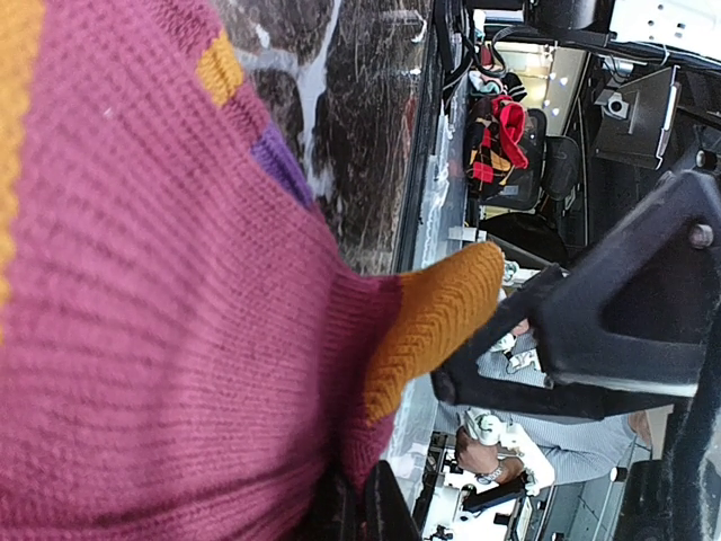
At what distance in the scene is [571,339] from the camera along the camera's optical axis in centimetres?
7.0

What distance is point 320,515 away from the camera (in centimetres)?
6.3

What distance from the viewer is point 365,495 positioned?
73 millimetres

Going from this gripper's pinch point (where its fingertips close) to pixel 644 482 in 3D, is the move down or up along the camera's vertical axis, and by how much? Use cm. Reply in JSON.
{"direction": "down", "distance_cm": 2.4}

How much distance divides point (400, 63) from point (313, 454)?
0.547 ft

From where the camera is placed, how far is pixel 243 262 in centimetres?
6.1

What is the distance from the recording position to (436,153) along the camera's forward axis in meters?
0.284

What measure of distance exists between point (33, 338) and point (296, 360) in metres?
0.056

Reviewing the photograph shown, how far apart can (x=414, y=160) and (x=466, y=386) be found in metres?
0.144

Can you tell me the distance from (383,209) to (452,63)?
20.4cm

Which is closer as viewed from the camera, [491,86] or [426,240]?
[426,240]

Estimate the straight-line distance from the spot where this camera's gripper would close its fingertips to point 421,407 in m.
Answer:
0.309

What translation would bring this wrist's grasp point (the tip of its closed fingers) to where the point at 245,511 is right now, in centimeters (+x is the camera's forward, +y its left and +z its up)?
(-2.9, 2.2, 0.7)

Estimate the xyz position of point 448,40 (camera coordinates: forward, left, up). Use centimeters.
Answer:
(25.4, -7.5, 17.8)

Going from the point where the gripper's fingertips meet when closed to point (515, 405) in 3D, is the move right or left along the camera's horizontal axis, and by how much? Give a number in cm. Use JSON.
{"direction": "right", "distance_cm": 4.9}

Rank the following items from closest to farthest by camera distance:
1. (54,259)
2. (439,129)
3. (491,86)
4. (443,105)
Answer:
(54,259), (439,129), (443,105), (491,86)

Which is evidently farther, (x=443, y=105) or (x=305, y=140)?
(x=443, y=105)

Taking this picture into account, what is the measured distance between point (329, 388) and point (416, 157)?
0.165 metres

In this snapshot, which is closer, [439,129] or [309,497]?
[309,497]

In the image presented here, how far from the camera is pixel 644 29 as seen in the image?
0.215 m

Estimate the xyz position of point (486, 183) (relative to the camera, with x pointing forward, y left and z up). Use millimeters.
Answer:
(634, -234, 154)

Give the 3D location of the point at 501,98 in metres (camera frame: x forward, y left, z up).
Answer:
(0.567, -0.250, 0.288)

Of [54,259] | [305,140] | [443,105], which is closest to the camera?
[54,259]

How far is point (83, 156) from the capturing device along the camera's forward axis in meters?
0.031

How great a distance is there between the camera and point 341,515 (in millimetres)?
64

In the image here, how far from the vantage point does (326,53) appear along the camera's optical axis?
92mm

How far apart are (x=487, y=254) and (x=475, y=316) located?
0.61 inches
